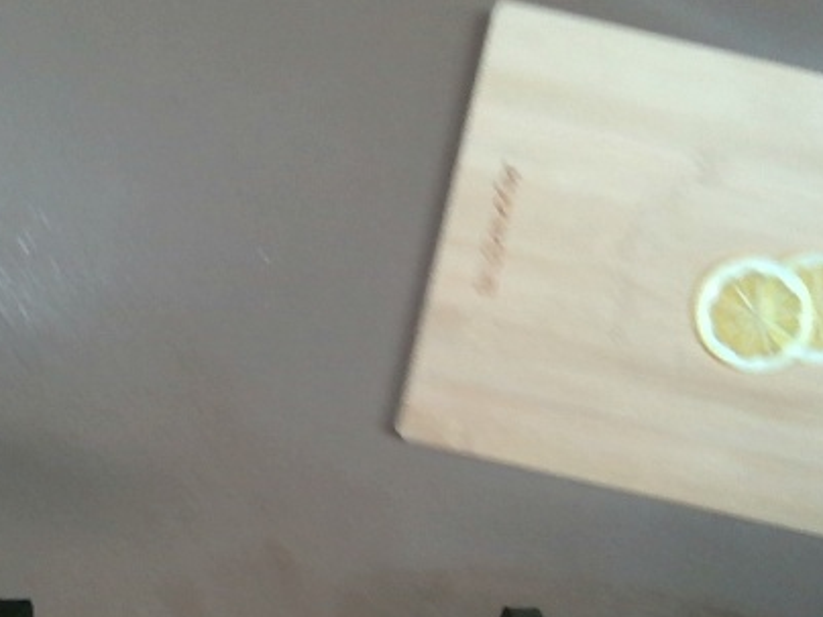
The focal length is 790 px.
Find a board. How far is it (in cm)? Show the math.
Location: (597, 243)
Edge pixels: (676, 501), (778, 65)
Size in the image = sqrt((778 - 676)^2 + (501 - 65)^2) = 448 px
Actual size ≈ 24.0 cm
Distance from the camera = focal length * actual size / size in the image = 790 * 24.0 / 448 = 42.3 cm
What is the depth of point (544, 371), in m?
0.418
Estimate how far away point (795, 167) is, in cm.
41.8
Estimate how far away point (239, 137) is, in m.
0.434
